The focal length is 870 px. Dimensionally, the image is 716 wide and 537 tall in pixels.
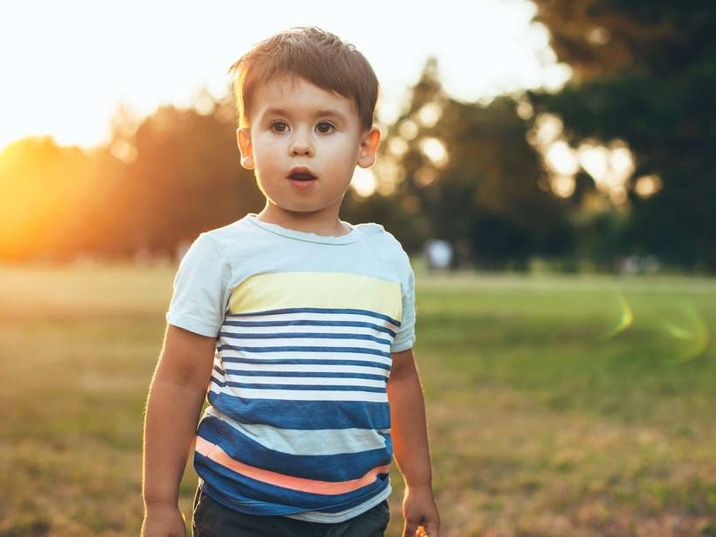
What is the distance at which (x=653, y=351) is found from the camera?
41.6ft

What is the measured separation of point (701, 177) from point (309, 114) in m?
10.8

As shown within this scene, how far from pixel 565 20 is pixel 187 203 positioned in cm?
4246

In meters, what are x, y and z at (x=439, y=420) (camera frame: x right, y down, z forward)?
(0.68, 1.26, 7.20)

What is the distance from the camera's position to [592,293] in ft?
101

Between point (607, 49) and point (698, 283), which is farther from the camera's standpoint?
point (698, 283)

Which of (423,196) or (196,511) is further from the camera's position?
(423,196)

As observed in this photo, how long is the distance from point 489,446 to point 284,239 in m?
4.64

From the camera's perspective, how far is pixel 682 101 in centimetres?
1066

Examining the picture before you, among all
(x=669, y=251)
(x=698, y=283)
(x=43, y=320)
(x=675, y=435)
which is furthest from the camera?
(x=669, y=251)

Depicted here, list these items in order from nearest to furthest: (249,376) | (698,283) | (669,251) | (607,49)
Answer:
(249,376)
(607,49)
(698,283)
(669,251)

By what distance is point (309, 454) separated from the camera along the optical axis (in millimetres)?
1861

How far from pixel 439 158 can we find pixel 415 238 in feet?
161

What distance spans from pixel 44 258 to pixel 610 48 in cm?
6106

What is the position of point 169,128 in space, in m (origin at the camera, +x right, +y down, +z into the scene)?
(-11.91, -8.84, 54.77)

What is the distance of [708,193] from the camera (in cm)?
1137

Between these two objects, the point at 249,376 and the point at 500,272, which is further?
the point at 500,272

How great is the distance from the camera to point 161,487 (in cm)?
186

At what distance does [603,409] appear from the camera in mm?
7872

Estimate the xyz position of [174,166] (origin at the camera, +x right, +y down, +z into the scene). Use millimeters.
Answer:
(-11368, -6326, 53486)

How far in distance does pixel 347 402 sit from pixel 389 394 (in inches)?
14.3

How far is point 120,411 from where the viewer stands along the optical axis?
289 inches

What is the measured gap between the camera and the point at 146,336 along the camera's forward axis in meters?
13.7
